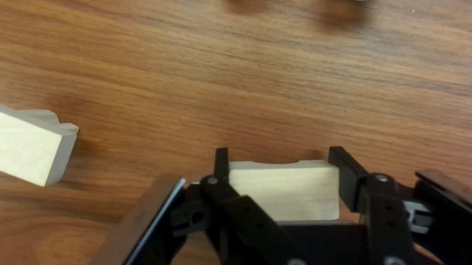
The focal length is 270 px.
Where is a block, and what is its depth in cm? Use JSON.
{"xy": [37, 139], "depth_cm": 15.5}
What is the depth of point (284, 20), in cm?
17.9
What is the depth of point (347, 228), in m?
0.093
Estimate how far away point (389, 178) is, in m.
0.123
